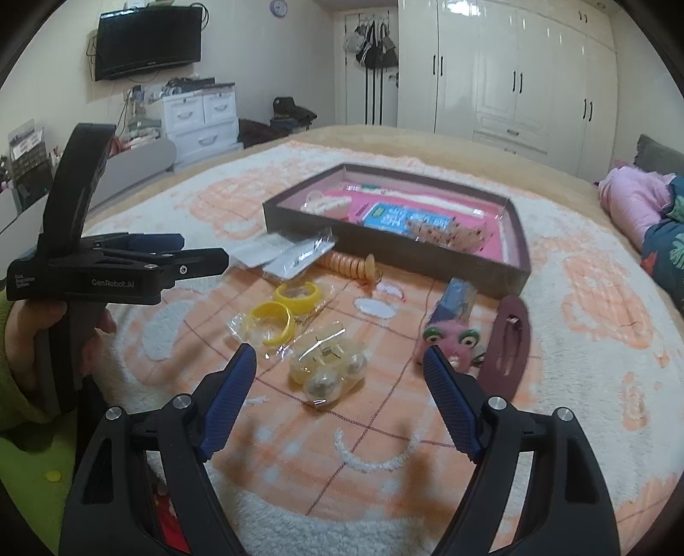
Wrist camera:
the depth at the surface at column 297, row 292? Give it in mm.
216 mm
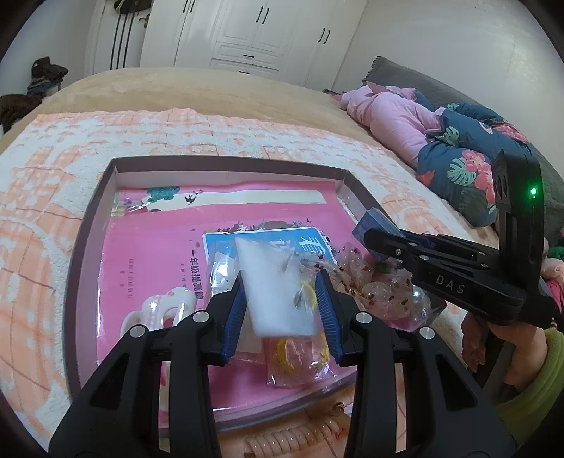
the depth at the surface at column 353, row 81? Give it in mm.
2083 mm
